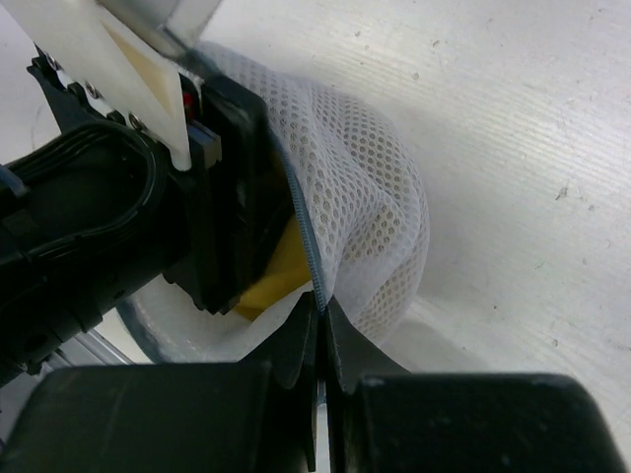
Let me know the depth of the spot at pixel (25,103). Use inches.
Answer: 13.0 inches
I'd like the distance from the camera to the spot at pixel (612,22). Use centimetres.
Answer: 17.4 centimetres
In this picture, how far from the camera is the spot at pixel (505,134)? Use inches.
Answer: 7.8 inches
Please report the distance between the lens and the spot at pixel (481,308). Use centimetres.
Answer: 21.4 centimetres
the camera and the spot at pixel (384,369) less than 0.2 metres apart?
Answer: Yes
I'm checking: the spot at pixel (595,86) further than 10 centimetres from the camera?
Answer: Yes
